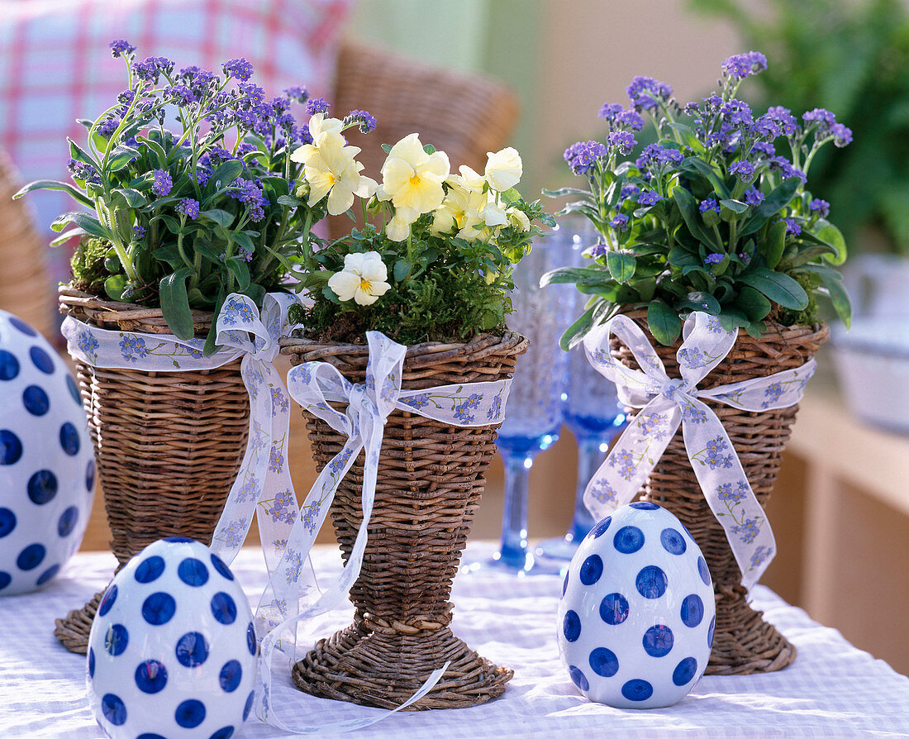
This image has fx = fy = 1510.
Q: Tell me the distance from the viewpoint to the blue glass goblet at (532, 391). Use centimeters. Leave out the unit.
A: 95.3
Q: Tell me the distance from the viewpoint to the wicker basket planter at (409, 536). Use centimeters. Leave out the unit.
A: 74.6
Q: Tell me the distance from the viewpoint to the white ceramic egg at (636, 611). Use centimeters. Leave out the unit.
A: 73.1
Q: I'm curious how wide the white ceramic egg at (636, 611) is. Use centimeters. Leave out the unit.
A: 7.6
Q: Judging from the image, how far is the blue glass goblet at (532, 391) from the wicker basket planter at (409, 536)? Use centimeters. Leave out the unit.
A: 23.0
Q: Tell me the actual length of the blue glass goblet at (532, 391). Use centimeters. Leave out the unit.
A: 21.6
